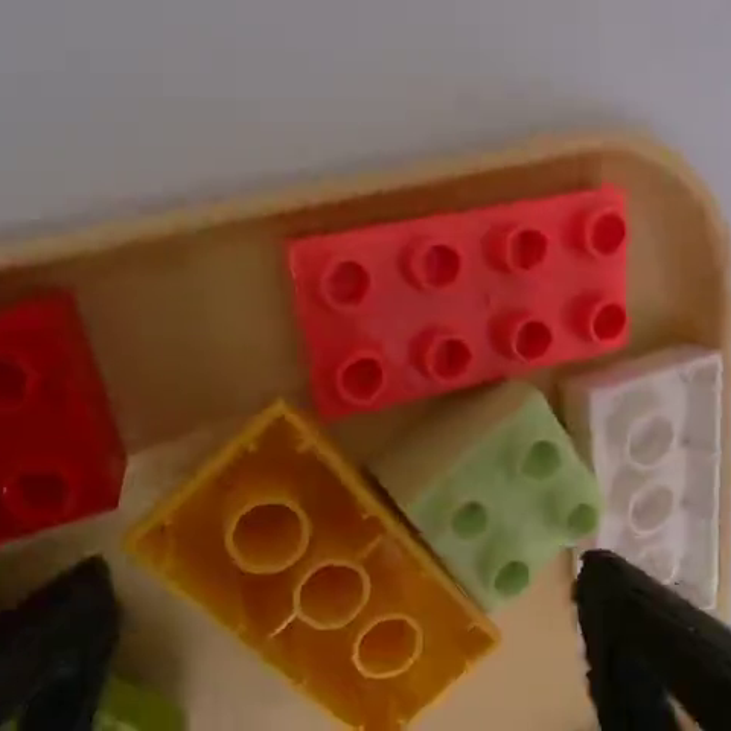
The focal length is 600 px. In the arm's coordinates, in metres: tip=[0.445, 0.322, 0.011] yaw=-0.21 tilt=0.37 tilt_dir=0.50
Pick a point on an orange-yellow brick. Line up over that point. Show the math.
Orange-yellow brick: at (317, 573)
Going straight down, the gripper lands at: (342, 573)
Offset right in the image ~ -0.004 m
Offset up in the image ~ -0.002 m
Image right, in the arm's axes = (cos(yaw), sin(yaw)) = (cos(-0.21), sin(-0.21)) = (0.978, -0.208)
Image up, in the arm's axes = (-sin(yaw), cos(yaw)) = (0.208, 0.978)
Move = offset right * image right + offset up * image up = -0.004 * (0.978, -0.208) + (-0.002) * (0.208, 0.978) = (-0.004, -0.001) m
New position = tip + move = (0.445, 0.322) + (-0.004, -0.001) = (0.441, 0.321) m
Distance to move = sqrt((-0.004)**2 + (-0.001)**2) = 0.004 m
Already lined up (within 0.02 m)? 0.004 < 0.02, so yes
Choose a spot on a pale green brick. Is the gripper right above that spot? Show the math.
Pale green brick: at (518, 495)
Going straight down, the gripper lands at: (342, 573)
Offset right in the image ~ 0.035 m
Offset up in the image ~ 0.008 m
Image right, in the arm's axes = (cos(yaw), sin(yaw)) = (cos(-0.21), sin(-0.21)) = (0.978, -0.208)
Image up, in the arm's axes = (-sin(yaw), cos(yaw)) = (0.208, 0.978)
Move = offset right * image right + offset up * image up = 0.035 * (0.978, -0.208) + 0.008 * (0.208, 0.978) = (0.036, 0.001) m
New position = tip + move = (0.445, 0.322) + (0.036, 0.001) = (0.481, 0.323) m
Distance to move = sqrt(0.036**2 + 0.001**2) = 0.036 m
Lined up (within 0.02 m)? 0.036 >= 0.02, so no
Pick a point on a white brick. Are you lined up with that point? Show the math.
White brick: at (649, 459)
Going straight down, the gripper lands at: (342, 573)
Offset right in the image ~ 0.070 m
Offset up in the image ~ 0.009 m
Image right, in the arm's axes = (cos(yaw), sin(yaw)) = (cos(-0.21), sin(-0.21)) = (0.978, -0.208)
Image up, in the arm's axes = (-sin(yaw), cos(yaw)) = (0.208, 0.978)
Move = offset right * image right + offset up * image up = 0.070 * (0.978, -0.208) + 0.009 * (0.208, 0.978) = (0.070, -0.006) m
New position = tip + move = (0.445, 0.322) + (0.070, -0.006) = (0.515, 0.316) m
Distance to move = sqrt(0.070**2 + (-0.006)**2) = 0.070 m
Lined up (within 0.02 m)? 0.070 >= 0.02, so no
